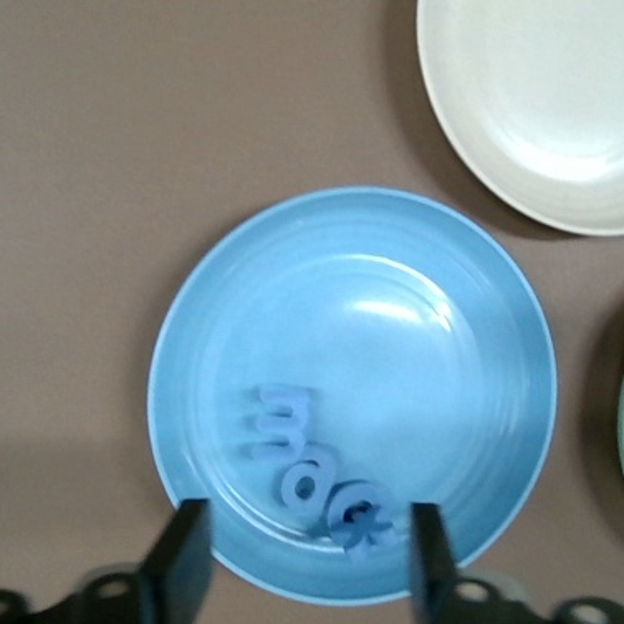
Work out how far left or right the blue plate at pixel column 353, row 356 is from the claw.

Right 1.2 centimeters.

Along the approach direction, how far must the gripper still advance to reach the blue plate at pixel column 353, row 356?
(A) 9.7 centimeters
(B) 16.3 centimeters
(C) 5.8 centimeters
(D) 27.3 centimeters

B

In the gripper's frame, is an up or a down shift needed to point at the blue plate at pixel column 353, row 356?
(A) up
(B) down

A

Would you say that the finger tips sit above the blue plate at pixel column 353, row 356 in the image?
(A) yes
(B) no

B

